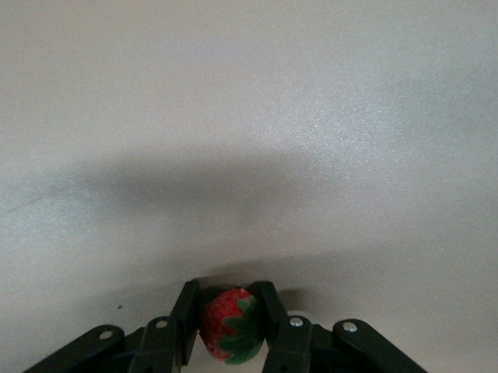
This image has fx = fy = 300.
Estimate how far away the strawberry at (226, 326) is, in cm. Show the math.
Actual size ~ 2.9 cm
Opposite edges: (199, 328), (261, 324)
Size in pixels = sqrt((261 - 199)**2 + (328 - 324)**2) = 62 px
Depth = focal length * actual size / size in pixels = 300 * 2.9 / 62 = 14.0 cm
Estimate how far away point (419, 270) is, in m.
0.15
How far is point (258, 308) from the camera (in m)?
0.14
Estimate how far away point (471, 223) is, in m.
0.15
